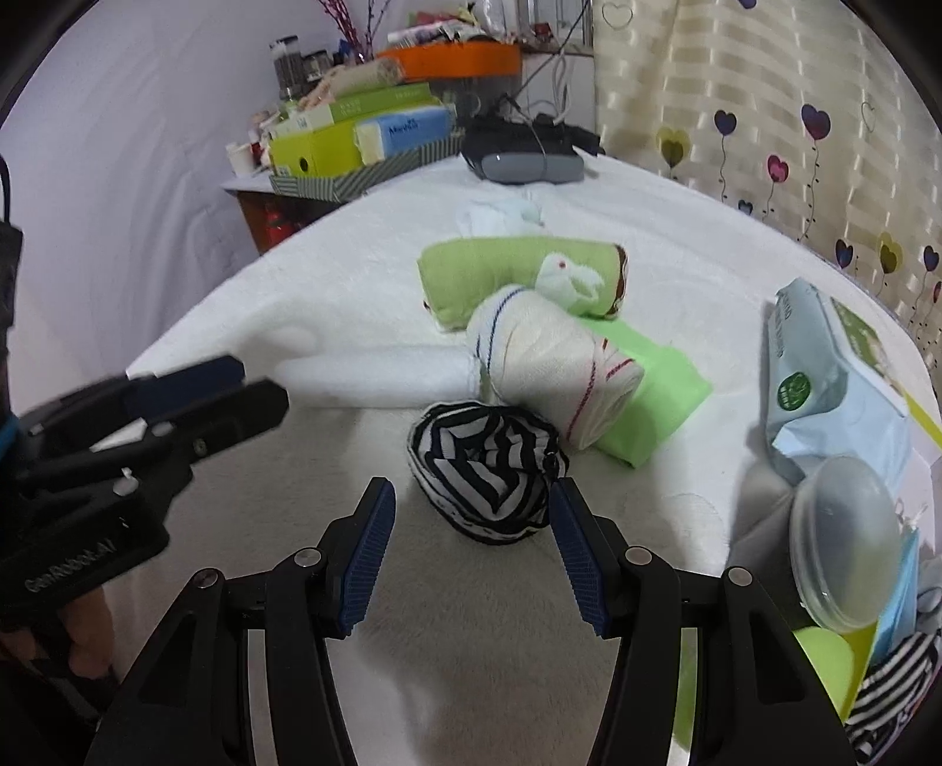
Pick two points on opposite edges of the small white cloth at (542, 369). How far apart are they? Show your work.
Physical size ≈ 4.3 cm
Edges: (518, 405), (576, 320)
Size in pixels = √((576 - 518)² + (405 - 320)²) = 103 px
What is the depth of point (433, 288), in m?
0.179
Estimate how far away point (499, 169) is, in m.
0.344
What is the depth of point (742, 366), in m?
0.183
